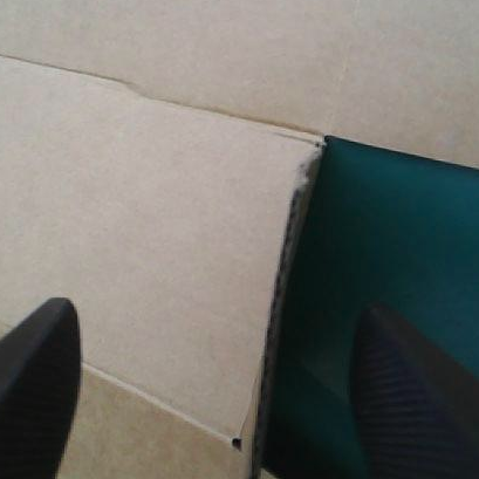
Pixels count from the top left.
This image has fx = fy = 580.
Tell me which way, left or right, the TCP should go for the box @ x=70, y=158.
Should be left.

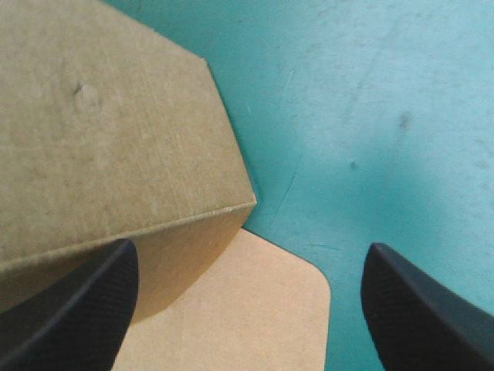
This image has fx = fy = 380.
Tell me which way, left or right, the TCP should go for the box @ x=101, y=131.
Should be left.

